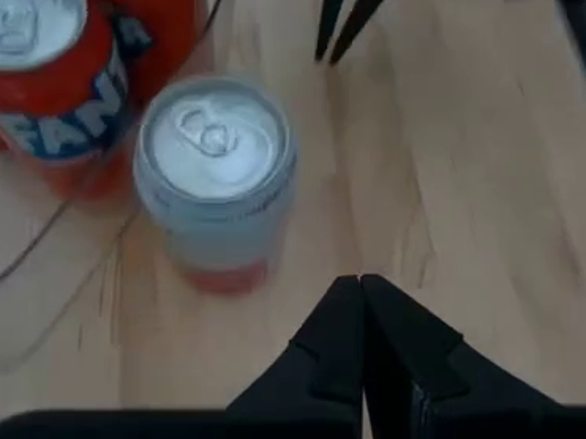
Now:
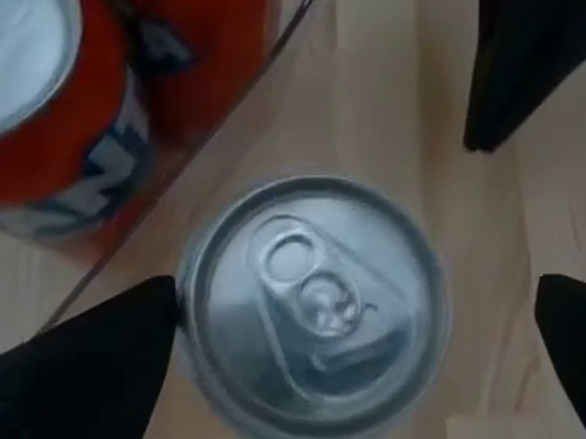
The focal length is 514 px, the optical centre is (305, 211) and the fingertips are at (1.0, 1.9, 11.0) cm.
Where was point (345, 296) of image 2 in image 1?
[227, 134]
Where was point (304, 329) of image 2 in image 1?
[204, 150]
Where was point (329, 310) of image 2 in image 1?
[219, 141]
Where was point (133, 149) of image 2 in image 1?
[120, 93]
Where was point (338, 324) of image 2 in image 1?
[224, 147]
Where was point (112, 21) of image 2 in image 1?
[103, 14]
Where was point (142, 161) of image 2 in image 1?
[125, 107]
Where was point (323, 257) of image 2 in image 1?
[212, 119]
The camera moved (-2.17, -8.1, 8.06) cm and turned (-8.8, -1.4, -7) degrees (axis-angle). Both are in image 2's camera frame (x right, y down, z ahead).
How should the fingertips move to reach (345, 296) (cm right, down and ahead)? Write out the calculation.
Match in image 1: (227, 134)
Lens distortion: small
Without the rotation = (227, 134) rotated by (8.8, 1.4, 7) degrees = (252, 43)
Shift in y = 43 - 296 = -253 px
Pixels from centre = 43 - 211 = -168 px
Depth = (focal length * move down - pixels from centre * move ahead) / shift = (514 * (-8.1) - (-168) * 8.06) / (-253) = (-4163.4 - (-1354.08)) / (-253) = -2809.32 / (-253) = 11.1 cm
Right of the camera = (x - centre x) * depth / focal length = (345 - 305) * 11.1 / 514 = 0.9 cm
Down from the camera = (y - centre y) * depth / focal length = (296 - 211) * 11.1 / 514 = 1.8 cm
Offset = (right, down, depth) - fingertips = (0.9, 1.8, 11.1) - (1.0, 1.9, 11.0) = (-0.1, -0.1, 0.1) cm
Would closing now pinch that exact spot? yes
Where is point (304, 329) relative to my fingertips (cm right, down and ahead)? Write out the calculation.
Match in image 1: (204, 150)
Lens distortion: small
Without the rotation = (204, 150) rotated by (8.8, 1.4, 7) degrees = (227, 57)
Shift in y = 57 - 329 = -272 px
Pixels from centre = 57 - 211 = -154 px
Depth = (focal length * move down - pixels from centre * move ahead) / shift = (514 * (-8.1) - (-154) * 8.06) / (-272) = (-4163.4 - (-1241.24)) / (-272) = -2922.16 / (-272) = 10.7 cm
Right of the camera = (x - centre x) * depth / focal length = (304 - 305) * 10.7 / 514 = 0.0 cm
Down from the camera = (y - centre y) * depth / focal length = (329 - 211) * 10.7 / 514 = 2.5 cm
Offset = (right, down, depth) - fingertips = (0.0, 2.5, 10.7) - (1.0, 1.9, 11.0) = (-1.0, 0.6, -0.3) cm
Would closing now pinch that exact spot? yes
